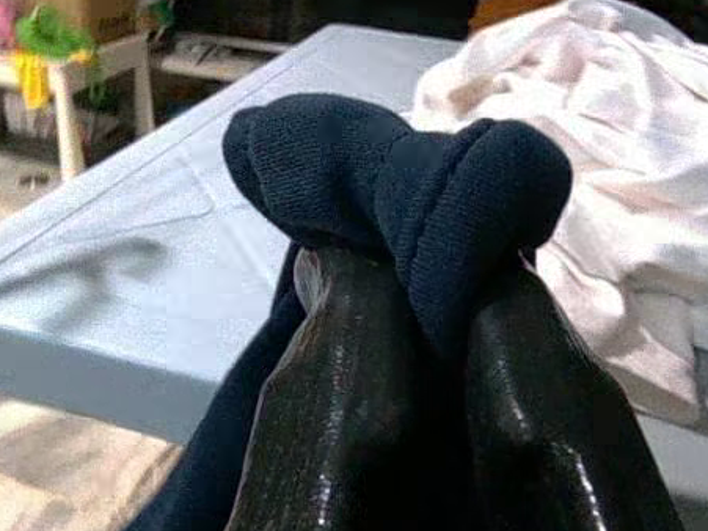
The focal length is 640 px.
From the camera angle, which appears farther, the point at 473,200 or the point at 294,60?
the point at 294,60

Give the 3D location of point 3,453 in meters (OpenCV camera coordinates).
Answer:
(-0.605, 0.324, 1.124)

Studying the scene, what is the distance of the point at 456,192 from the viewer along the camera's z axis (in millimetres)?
69

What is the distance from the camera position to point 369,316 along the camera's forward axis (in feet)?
0.228

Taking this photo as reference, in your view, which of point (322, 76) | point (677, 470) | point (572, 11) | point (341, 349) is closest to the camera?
point (341, 349)

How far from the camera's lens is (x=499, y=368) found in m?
0.064

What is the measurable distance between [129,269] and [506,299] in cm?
26.4

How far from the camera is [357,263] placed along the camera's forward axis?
0.081 meters

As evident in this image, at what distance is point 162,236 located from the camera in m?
0.335

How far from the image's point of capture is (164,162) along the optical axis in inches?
16.41

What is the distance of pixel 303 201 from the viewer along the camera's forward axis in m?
0.084

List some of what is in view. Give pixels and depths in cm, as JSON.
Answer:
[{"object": "navy cloth", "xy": [399, 179], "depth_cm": 7.5}]

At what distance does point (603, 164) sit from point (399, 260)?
242mm

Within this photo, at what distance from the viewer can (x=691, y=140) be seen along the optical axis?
254mm

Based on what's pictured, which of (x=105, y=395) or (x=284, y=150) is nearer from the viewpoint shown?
(x=284, y=150)

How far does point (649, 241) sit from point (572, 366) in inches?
8.79

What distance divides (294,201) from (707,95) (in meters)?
0.242

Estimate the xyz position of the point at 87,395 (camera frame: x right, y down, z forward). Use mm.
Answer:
(-111, 54, 270)
